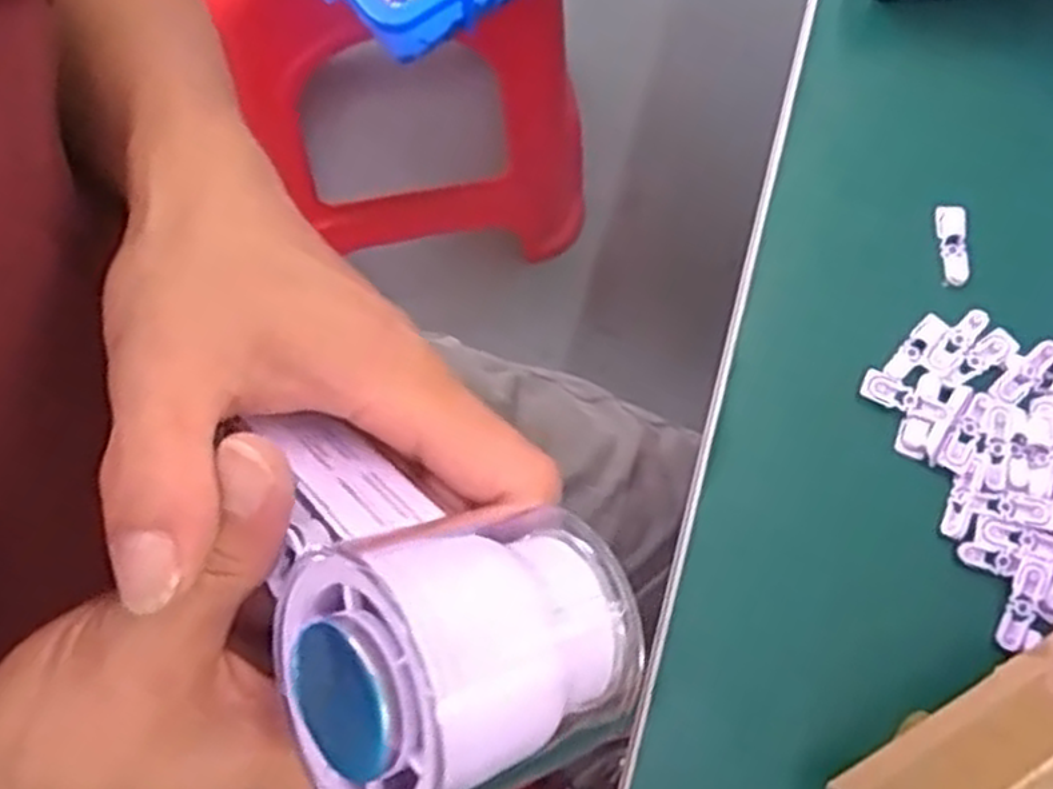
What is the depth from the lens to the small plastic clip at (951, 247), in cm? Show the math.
Opposite edges: (949, 205), (955, 288)
Actual span across the view ≈ 3.4 cm
Apparent span = √((955 − 949)² + (288 − 205)²) = 83 px
Focal length ≈ 960 px
Depth = focal length × actual span ÷ apparent span = 960 × 3.4 ÷ 83 = 39.3 cm
